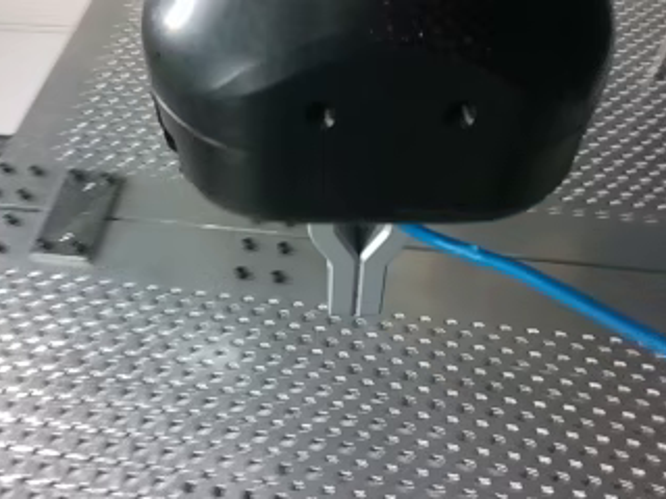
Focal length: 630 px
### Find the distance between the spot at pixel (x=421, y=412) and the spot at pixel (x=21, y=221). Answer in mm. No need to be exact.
377 millimetres

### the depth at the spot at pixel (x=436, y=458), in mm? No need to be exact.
425 millimetres

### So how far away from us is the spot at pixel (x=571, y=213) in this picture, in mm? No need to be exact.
557 millimetres

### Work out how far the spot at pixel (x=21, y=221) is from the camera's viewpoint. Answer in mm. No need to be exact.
547 millimetres

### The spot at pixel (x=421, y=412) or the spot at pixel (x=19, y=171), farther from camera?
the spot at pixel (x=19, y=171)

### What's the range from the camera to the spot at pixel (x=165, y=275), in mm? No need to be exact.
513 millimetres

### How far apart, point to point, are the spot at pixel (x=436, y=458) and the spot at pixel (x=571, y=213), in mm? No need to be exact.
256 millimetres

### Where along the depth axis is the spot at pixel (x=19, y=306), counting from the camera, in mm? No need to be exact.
493 millimetres

